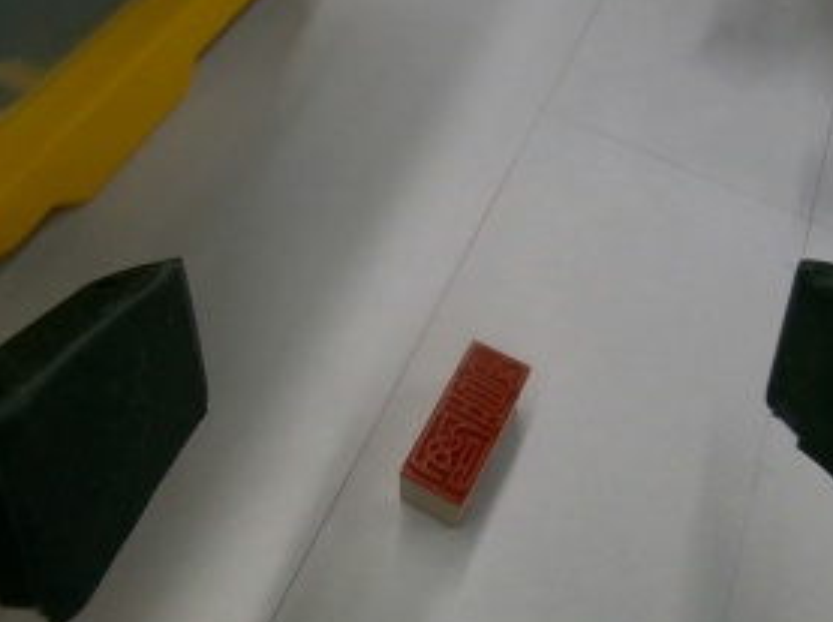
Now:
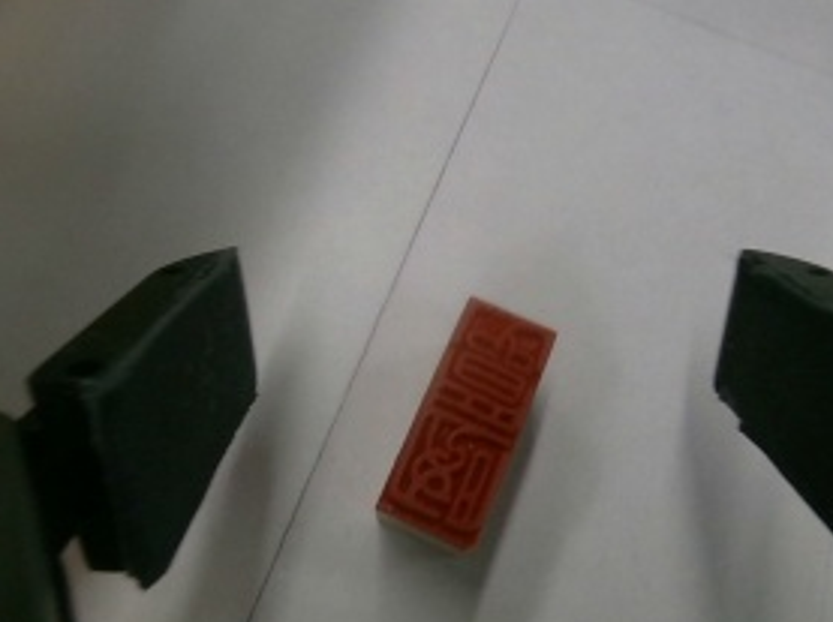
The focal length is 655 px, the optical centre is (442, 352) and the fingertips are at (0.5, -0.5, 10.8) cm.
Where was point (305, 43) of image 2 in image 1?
[372, 163]
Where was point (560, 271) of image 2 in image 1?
[544, 331]
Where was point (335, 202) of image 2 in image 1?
[384, 275]
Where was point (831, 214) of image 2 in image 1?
[758, 303]
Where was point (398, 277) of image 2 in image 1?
[425, 329]
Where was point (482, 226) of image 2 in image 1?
[488, 296]
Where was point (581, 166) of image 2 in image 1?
[566, 257]
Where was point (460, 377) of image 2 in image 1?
[462, 391]
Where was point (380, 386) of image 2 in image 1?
[408, 402]
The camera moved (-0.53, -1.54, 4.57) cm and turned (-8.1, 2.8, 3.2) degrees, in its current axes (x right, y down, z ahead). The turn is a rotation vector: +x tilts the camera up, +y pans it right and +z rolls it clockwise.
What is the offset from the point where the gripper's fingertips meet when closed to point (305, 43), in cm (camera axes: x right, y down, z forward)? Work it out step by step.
In image 1: (372, 163)
Lens distortion: small, but the shift is too small to rely on once the turn is undone
Estimated depth: about 14.1 cm
Right of the camera = (x - centre x) * depth / focal length = (305 - 442) * 14.1 / 655 = -2.9 cm
Down from the camera = (y - centre y) * depth / focal length = (43 - 352) * 14.1 / 655 = -6.7 cm
From the fingertips = (right, down, depth) - fingertips = (-2.9, -6.7, 14.1) - (0.5, -0.5, 10.8) = (-3.4, -6.2, 3.3) cm
If I closed now, would that point be between the fingertips? no
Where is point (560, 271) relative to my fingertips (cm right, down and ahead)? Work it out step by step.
In image 1: (544, 331)
Lens distortion: small
With the camera's turn undone = (544, 331) rotated by (8.1, -2.8, -3.2) degrees = (509, 233)
Parallax in x = 509 - 560 = -51 px
Pixels from centre = 509 - 442 = 67 px
Depth = (focal length * move right - pixels from centre * move ahead) / parallax = (655 * (-0.53) - 67 * 4.57) / (-51) = (-347.15 - 306.19) / (-51) = -653.34 / (-51) = 12.8 cm
Right of the camera = (x - centre x) * depth / focal length = (560 - 442) * 12.8 / 655 = 2.3 cm
Down from the camera = (y - centre y) * depth / focal length = (271 - 352) * 12.8 / 655 = -1.6 cm
From the fingertips = (right, down, depth) - fingertips = (2.3, -1.6, 12.8) - (0.5, -0.5, 10.8) = (1.8, -1.1, 2.0) cm
If I closed now, would that point be between the fingertips? no
